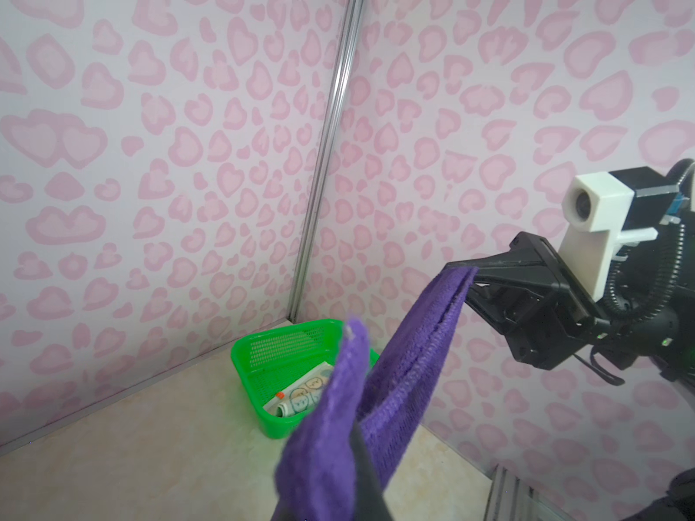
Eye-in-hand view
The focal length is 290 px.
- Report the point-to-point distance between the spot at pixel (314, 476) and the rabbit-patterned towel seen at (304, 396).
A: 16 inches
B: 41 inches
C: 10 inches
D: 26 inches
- D
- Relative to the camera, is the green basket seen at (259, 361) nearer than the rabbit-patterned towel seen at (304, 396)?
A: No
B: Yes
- A
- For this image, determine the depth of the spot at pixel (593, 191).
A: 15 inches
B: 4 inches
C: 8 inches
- C
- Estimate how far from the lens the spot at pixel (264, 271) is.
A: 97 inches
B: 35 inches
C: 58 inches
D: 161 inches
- B
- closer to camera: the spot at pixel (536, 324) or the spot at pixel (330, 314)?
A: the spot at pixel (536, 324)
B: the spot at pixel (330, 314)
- A
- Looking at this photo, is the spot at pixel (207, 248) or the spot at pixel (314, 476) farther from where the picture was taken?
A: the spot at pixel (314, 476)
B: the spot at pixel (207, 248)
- B
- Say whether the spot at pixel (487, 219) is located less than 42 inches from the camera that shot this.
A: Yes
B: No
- A
